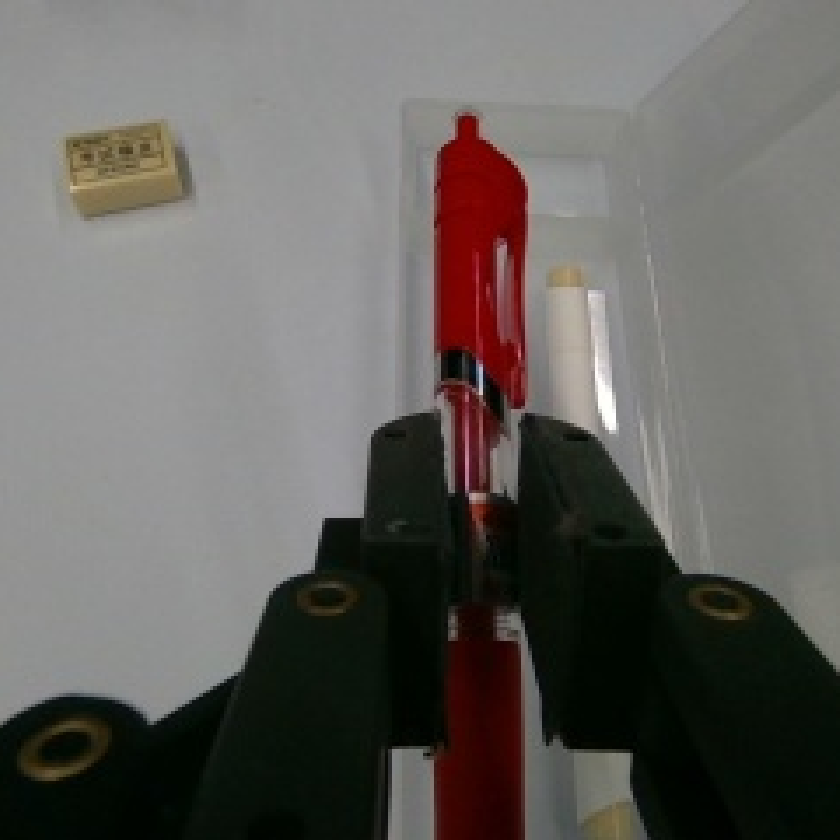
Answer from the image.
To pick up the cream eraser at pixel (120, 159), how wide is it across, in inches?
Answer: It measures about 0.9 inches.
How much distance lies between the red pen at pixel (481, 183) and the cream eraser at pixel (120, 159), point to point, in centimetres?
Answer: They're about 16.1 centimetres apart.
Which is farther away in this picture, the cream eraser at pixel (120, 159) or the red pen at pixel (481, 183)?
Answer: The cream eraser, I'd say.
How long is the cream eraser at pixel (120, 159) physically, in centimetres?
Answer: Probably 3.3 centimetres.
